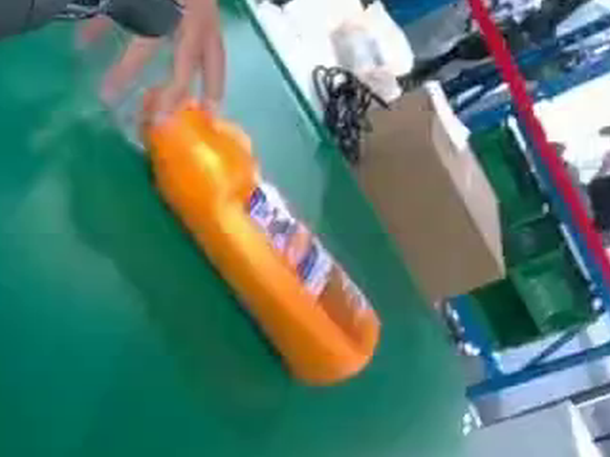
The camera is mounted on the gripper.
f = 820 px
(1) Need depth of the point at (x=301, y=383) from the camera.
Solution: Somewhere near 67.8 cm.
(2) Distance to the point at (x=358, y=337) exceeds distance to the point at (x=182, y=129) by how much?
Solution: The point at (x=358, y=337) is farther by 8.5 cm.
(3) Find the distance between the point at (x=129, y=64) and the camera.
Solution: It's 59.5 cm away.
